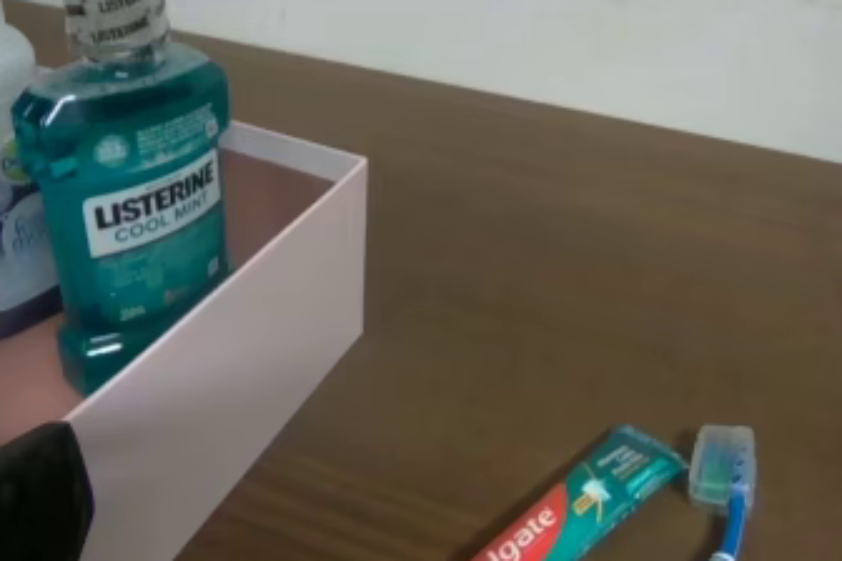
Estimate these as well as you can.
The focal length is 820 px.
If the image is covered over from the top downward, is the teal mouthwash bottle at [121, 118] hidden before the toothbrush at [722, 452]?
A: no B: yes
B
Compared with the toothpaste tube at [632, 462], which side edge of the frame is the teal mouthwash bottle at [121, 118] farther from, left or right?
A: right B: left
A
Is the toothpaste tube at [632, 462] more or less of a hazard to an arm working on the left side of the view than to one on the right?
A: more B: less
B
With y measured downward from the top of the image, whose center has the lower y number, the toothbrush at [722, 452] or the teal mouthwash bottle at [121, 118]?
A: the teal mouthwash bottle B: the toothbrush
A
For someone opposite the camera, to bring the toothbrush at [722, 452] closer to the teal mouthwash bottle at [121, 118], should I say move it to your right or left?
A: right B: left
A
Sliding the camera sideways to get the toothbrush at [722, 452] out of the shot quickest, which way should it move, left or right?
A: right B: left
B
